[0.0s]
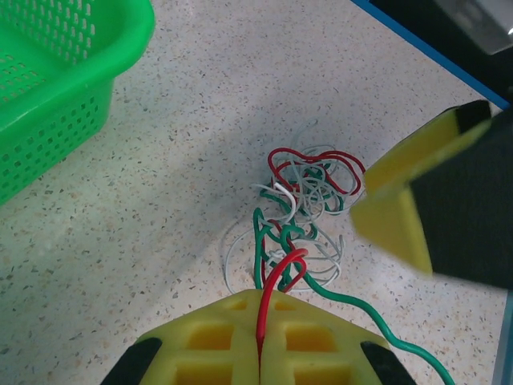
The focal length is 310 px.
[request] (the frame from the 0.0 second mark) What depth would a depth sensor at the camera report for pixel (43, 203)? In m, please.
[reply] 0.209
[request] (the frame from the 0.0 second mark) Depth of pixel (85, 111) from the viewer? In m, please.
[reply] 0.194
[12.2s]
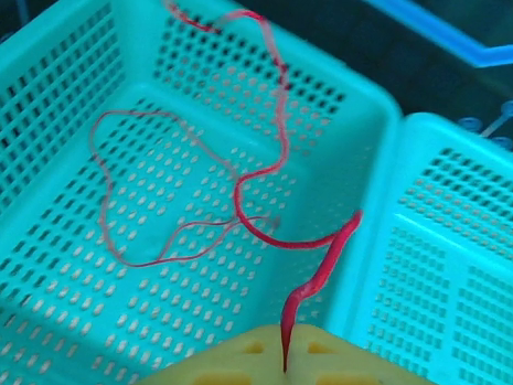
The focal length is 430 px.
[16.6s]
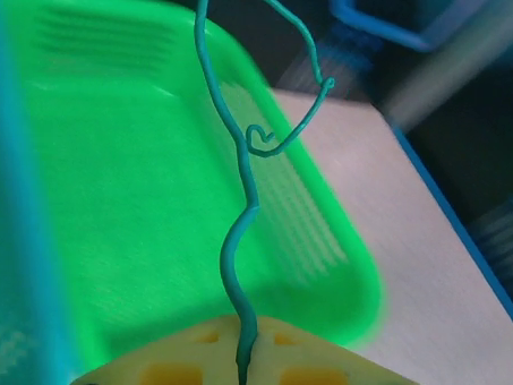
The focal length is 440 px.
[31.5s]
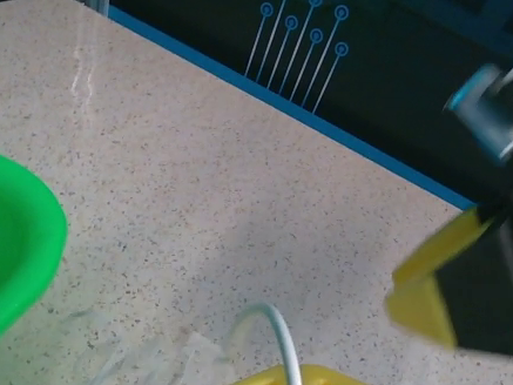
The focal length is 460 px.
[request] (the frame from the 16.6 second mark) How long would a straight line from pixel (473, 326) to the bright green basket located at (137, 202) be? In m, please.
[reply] 0.473
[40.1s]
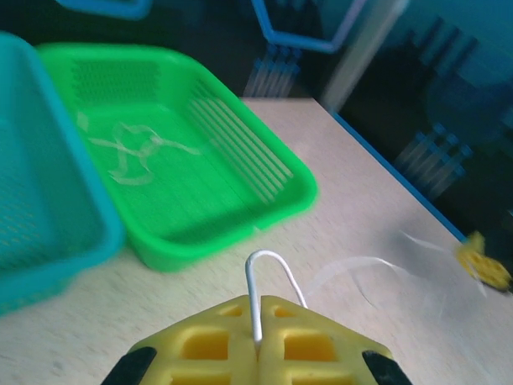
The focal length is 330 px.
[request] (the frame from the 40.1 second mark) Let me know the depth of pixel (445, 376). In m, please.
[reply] 0.421
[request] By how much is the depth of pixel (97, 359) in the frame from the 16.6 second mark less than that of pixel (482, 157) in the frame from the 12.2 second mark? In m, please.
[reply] 0.139
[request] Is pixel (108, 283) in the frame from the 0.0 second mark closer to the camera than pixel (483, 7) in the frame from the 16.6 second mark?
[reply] Yes.
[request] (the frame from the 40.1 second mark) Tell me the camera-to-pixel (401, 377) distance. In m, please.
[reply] 0.056
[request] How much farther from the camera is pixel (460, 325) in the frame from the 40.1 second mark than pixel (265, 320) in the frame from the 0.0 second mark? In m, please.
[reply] 0.426
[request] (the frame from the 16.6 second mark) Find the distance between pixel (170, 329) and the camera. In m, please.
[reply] 0.357
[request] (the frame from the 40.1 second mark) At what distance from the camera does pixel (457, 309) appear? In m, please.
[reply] 0.521
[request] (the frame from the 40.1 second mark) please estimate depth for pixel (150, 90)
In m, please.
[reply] 0.563
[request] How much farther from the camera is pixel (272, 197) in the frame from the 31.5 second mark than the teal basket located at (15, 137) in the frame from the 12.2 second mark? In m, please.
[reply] 0.167
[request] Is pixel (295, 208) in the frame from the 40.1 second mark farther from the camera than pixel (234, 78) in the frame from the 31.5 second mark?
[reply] No.
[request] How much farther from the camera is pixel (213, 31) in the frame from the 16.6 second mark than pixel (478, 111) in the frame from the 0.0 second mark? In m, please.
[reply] 0.324
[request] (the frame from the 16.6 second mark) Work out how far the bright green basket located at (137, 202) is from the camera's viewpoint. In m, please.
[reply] 0.409
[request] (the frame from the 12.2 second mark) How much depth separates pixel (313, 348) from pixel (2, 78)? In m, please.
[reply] 0.185
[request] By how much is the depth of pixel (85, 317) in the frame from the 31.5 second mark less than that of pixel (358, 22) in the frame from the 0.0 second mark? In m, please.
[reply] 0.142
